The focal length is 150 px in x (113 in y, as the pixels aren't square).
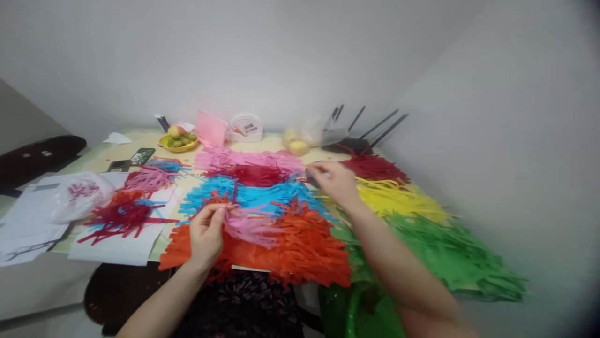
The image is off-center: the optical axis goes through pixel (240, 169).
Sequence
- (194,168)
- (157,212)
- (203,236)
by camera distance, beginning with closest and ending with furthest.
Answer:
(203,236) → (157,212) → (194,168)

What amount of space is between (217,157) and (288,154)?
13.06 inches

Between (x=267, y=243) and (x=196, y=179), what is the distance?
0.40 meters

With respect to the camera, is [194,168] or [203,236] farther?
[194,168]

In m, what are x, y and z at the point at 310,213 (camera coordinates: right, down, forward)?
(0.205, 0.169, 0.437)

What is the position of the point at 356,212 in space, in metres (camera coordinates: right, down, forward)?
(0.212, 0.102, 0.273)

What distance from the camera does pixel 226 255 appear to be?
1.195 ft

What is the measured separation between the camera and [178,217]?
1.516 ft

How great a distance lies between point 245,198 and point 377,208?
1.325ft

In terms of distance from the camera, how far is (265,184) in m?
0.54

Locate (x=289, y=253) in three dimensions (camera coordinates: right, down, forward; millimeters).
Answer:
(119, 275, 369)

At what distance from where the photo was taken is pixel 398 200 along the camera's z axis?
1.595 ft

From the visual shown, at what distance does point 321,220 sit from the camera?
41.6cm

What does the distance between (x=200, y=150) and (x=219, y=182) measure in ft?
1.05

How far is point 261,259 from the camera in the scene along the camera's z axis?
360 mm

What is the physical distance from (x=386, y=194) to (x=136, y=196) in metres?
0.82

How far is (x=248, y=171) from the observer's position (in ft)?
1.97

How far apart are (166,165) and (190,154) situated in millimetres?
151

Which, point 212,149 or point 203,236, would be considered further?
point 212,149

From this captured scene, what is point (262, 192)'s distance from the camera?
51.9cm

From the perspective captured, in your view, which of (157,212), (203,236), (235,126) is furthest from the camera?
(235,126)

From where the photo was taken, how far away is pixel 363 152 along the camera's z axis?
2.282 ft
